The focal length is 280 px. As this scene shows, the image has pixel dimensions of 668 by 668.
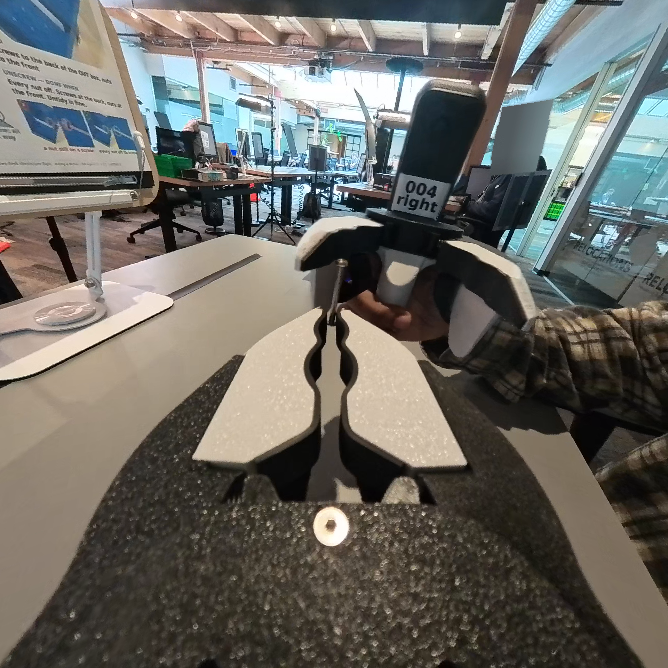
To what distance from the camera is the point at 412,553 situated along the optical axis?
46mm

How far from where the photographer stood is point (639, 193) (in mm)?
2623

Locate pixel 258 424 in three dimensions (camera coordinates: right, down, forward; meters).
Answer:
(-0.019, 0.023, 0.072)

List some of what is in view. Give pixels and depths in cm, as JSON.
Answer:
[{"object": "grey table", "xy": [108, 415], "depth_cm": 26.5}, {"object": "stand", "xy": [95, 251], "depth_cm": 41.1}]

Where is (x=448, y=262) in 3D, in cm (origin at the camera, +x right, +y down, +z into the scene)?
(6.8, -4.2, 16.7)

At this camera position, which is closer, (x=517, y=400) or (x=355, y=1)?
(x=517, y=400)

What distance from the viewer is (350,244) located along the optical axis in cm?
15.4

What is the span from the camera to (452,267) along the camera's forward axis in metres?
0.164

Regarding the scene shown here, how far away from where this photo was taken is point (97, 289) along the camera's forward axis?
17.30 inches

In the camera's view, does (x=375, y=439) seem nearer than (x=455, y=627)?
No

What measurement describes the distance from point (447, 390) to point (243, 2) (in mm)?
5615

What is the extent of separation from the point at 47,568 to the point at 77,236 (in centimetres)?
377.5

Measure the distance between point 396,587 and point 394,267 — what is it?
0.183 metres

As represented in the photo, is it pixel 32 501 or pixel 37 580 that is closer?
pixel 37 580

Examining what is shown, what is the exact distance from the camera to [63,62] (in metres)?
0.301

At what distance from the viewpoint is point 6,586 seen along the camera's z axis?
0.528 feet

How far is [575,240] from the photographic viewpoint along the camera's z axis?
3352mm

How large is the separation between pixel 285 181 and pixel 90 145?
11.990ft
